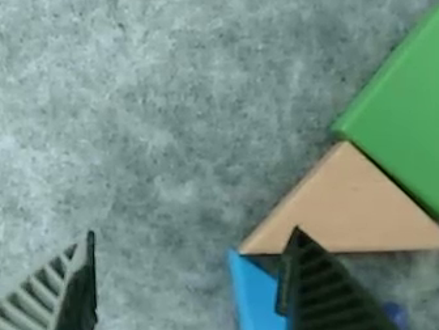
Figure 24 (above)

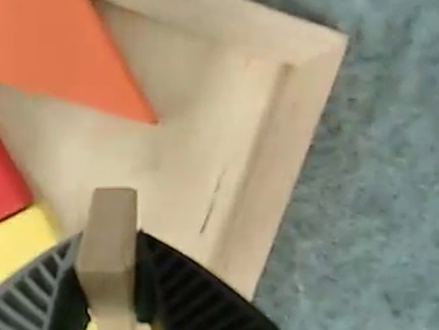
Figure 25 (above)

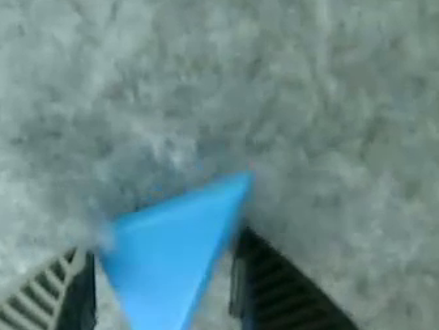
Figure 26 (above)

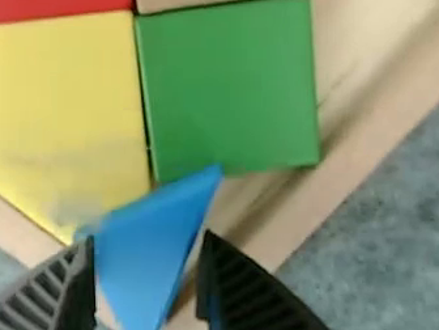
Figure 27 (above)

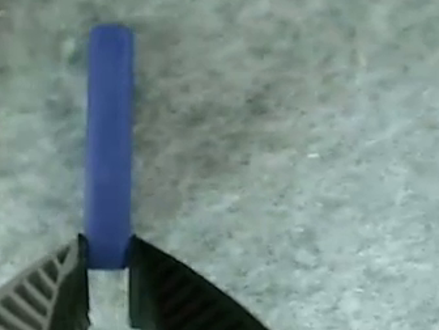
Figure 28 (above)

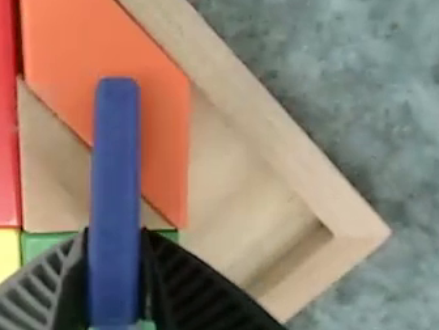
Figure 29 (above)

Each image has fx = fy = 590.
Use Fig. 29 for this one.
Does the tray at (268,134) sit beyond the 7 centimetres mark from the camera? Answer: Yes.
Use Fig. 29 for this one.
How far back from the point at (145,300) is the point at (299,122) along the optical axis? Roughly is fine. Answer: 3 centimetres.
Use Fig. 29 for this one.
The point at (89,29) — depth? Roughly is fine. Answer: 12 centimetres.
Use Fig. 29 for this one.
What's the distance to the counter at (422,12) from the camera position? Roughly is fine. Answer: 14 centimetres.
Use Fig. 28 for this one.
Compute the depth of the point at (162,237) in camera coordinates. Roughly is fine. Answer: 16 centimetres.
